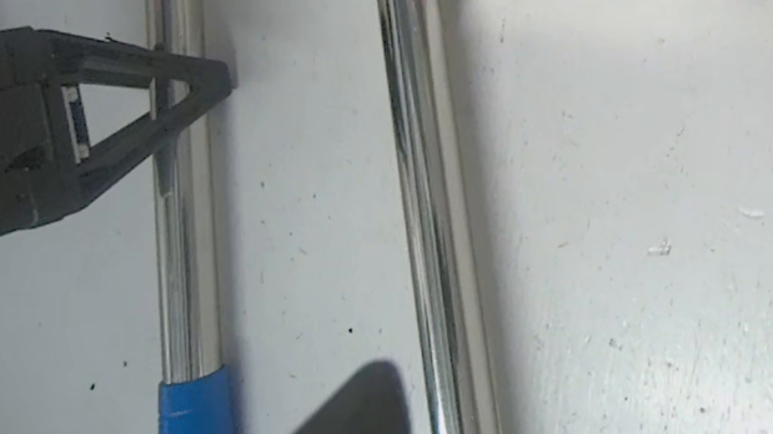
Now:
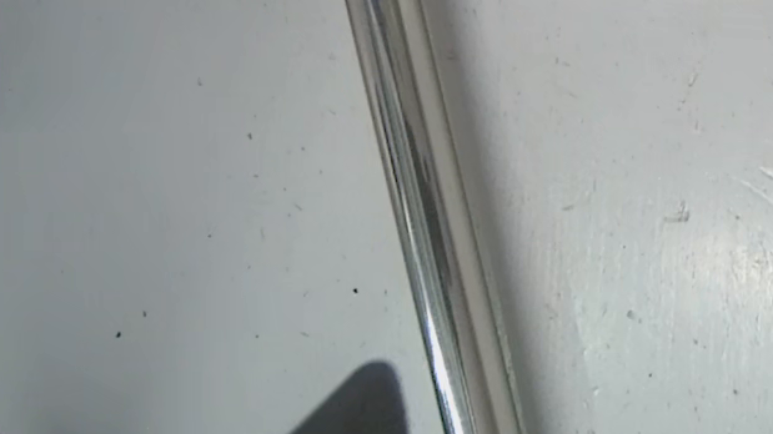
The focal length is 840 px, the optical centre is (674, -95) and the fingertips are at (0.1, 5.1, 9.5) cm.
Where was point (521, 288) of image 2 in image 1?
[512, 322]
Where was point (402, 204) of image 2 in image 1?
[415, 238]
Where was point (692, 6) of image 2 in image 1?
[684, 68]
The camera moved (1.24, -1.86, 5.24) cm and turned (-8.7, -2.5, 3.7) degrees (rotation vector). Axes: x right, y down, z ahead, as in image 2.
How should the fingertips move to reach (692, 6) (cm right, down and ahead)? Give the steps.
Same point in image 1: (684, 68)
Lens distortion: small, but non-square pixels can throw off triangulation
Depth ≈ 22.6 cm
Right of the camera ≈ 0.5 cm
Down from the camera ≈ 2.5 cm
Offset = (right, down, depth) − fingertips = (0.5, 2.5, 22.6) − (0.1, 5.1, 9.5) = (0.4, -2.6, 13.1) cm
Between the fingers? no
